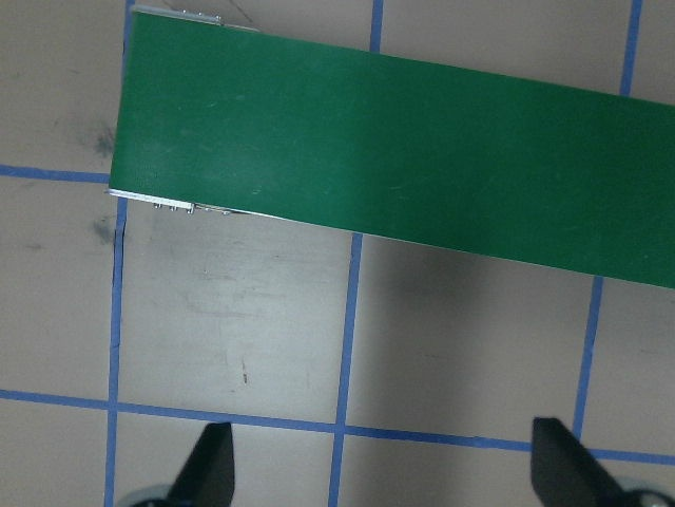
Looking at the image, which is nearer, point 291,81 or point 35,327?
point 291,81

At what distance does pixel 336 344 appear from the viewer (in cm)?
49.9

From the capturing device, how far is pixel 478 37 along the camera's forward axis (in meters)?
0.468

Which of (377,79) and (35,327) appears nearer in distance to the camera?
(377,79)

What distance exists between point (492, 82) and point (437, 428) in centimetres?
33.7

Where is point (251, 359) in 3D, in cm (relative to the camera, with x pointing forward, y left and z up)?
(50.4, 9.3, -11.0)

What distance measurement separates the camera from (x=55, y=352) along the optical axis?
20.15 inches

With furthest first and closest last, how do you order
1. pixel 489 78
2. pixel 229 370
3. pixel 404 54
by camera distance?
pixel 229 370
pixel 404 54
pixel 489 78

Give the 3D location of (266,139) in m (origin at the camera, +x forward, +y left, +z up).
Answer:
(0.413, 0.064, 0.095)

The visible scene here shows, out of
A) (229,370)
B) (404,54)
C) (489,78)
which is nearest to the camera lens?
(489,78)

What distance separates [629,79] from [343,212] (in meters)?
0.309

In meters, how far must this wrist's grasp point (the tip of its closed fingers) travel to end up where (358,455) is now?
0.380

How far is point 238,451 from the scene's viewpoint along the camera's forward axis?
0.513m

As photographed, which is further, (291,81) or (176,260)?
(176,260)

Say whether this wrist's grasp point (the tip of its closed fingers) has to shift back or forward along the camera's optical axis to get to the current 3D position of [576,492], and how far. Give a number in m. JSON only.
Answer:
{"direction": "back", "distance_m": 0.043}

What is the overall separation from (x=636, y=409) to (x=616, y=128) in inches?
11.25

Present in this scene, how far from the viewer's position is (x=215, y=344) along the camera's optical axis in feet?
1.653

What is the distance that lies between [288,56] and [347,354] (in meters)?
0.287

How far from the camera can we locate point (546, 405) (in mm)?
496

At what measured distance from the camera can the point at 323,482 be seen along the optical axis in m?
0.513

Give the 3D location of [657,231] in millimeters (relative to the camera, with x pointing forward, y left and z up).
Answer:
(407, -264, 17)

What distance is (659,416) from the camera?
49.3cm

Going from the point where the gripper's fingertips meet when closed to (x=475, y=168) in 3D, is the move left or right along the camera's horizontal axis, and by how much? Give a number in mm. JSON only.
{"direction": "right", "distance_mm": 99}

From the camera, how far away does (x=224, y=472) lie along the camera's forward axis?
135 mm

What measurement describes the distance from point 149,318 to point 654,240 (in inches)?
18.80

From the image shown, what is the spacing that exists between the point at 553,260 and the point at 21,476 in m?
0.588

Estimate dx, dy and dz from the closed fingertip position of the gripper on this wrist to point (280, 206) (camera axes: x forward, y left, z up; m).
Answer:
(0.254, 0.065, 0.098)
